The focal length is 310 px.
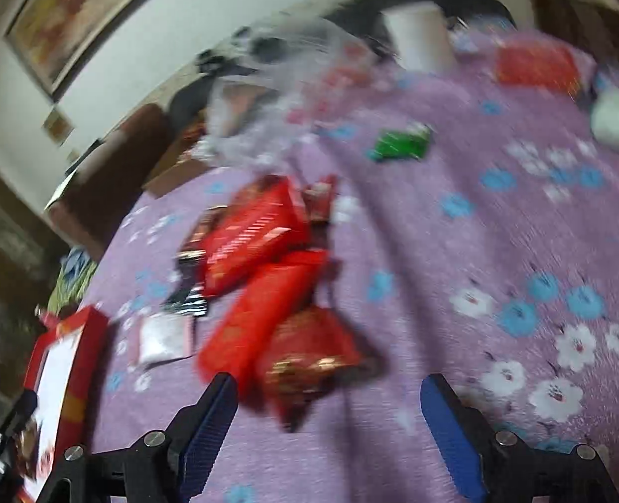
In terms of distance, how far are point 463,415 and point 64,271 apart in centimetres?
252.1

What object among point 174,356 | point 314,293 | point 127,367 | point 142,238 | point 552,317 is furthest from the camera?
point 142,238

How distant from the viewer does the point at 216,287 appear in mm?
237

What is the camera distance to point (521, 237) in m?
0.156

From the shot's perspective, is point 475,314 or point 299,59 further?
point 299,59

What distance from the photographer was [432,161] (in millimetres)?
237

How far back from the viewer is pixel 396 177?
9.56 inches

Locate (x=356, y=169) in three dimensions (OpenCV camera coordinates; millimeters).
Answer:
(42, -76, 273)

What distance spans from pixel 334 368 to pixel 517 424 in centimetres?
9.2

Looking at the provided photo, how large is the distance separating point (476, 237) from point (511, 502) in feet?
0.522

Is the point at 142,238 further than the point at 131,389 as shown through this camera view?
Yes

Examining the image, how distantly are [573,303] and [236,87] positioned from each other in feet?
1.413

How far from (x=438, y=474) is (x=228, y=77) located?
467 millimetres

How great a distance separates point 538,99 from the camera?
0.235 m

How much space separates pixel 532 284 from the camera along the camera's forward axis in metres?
0.135

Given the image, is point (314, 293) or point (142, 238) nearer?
point (314, 293)

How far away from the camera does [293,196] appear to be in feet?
0.740

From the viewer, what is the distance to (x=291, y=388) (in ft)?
0.473

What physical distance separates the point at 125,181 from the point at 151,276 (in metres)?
1.351

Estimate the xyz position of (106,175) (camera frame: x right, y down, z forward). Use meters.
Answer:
(-1.005, -0.414, 1.254)

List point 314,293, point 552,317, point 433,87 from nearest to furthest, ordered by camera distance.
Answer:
point 552,317 → point 314,293 → point 433,87

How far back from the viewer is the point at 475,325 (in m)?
0.138

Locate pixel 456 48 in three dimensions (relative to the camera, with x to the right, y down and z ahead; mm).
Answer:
(243, -368, 405)
